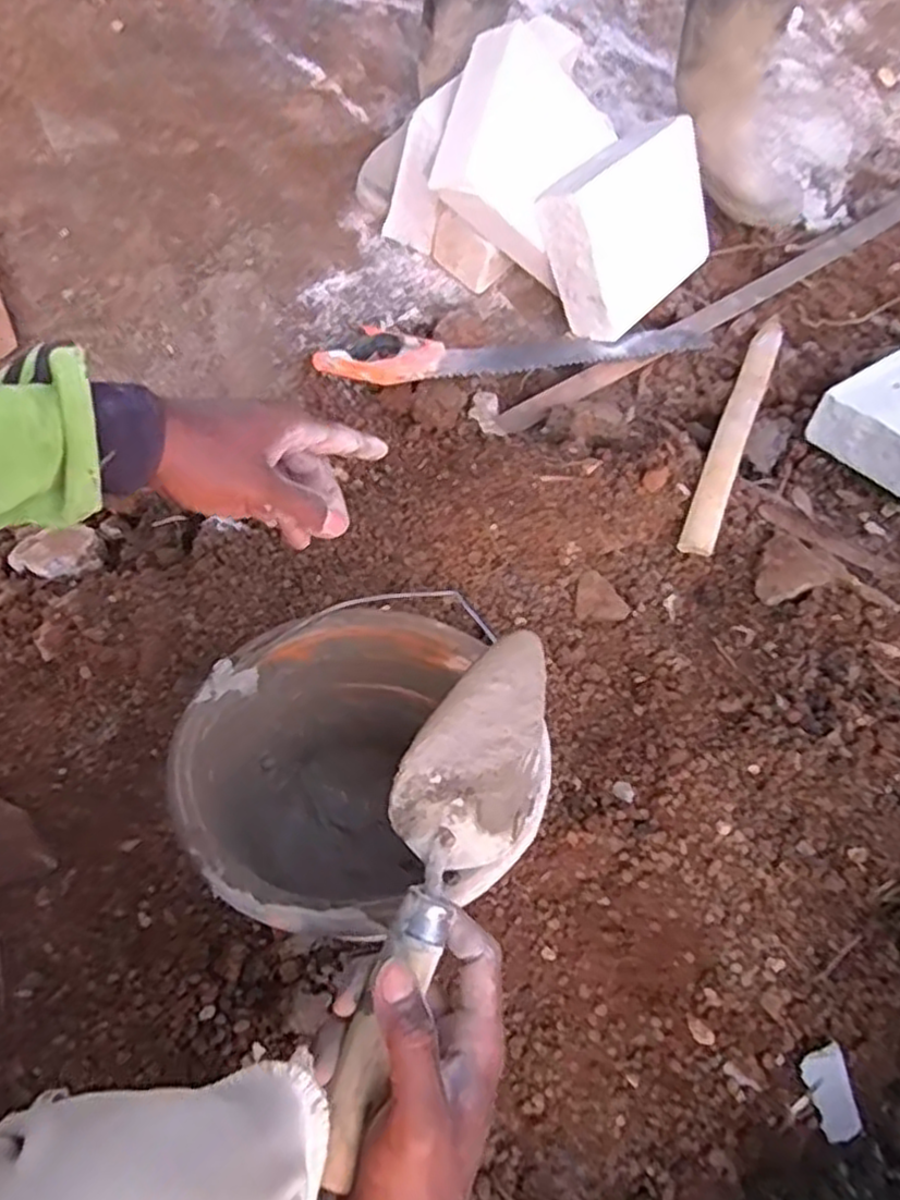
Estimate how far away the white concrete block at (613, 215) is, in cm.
110.4
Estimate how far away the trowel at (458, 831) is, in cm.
41.1
